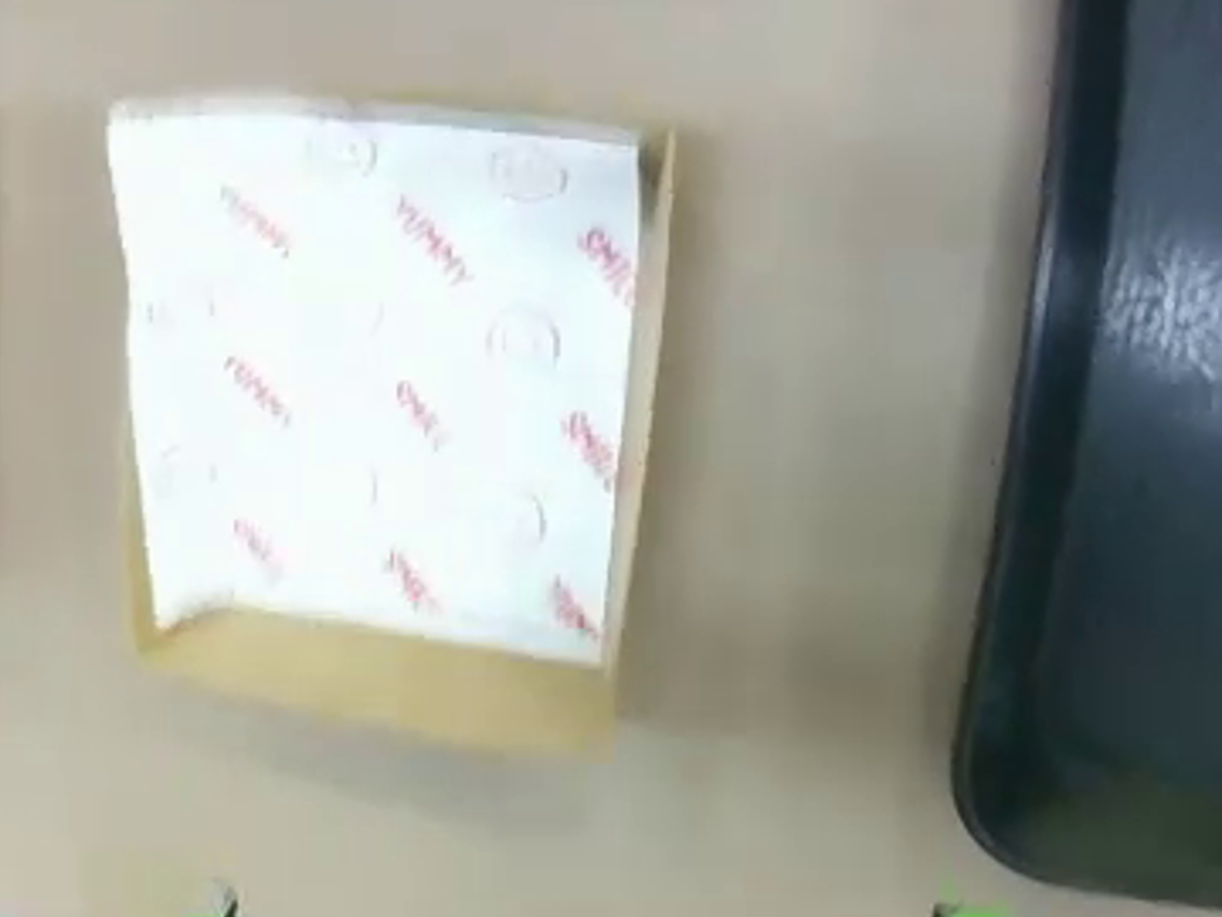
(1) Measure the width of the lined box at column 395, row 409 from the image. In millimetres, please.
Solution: 127 mm
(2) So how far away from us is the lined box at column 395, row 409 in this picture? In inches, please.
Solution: 11.8 in
